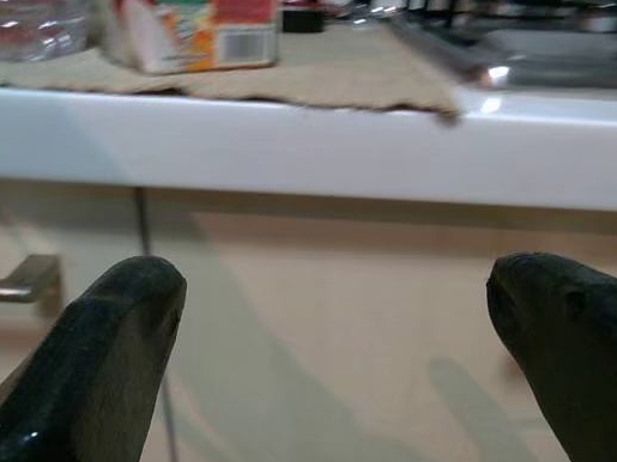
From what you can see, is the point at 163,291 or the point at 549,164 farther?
the point at 549,164

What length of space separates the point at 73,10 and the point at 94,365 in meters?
0.228

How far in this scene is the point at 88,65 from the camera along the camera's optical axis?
8.68 inches

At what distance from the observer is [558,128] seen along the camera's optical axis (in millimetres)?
183

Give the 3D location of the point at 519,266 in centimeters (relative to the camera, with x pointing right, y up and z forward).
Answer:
(4.1, -0.7, 9.5)

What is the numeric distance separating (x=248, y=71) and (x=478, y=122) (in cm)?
10.9

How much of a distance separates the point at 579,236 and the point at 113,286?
0.672 ft

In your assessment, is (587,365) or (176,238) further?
(176,238)

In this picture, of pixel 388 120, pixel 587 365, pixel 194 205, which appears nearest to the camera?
pixel 587 365

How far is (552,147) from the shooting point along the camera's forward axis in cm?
18.5

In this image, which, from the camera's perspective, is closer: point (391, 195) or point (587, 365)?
point (587, 365)

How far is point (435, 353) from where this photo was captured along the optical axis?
10.06 inches

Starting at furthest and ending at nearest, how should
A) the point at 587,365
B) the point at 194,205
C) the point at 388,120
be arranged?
1. the point at 194,205
2. the point at 388,120
3. the point at 587,365

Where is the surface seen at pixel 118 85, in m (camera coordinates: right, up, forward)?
(-0.077, 0.059, 0.192)

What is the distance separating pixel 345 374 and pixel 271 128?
147 mm

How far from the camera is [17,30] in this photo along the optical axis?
219 mm

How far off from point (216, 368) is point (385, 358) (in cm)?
9.4

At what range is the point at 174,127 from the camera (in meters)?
0.186

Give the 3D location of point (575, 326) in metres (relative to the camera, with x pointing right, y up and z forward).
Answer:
(0.041, -0.015, 0.075)

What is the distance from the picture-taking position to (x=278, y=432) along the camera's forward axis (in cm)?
29.1

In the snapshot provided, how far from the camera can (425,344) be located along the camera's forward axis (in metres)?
0.253

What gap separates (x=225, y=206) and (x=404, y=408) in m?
0.158

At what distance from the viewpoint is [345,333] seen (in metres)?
0.252
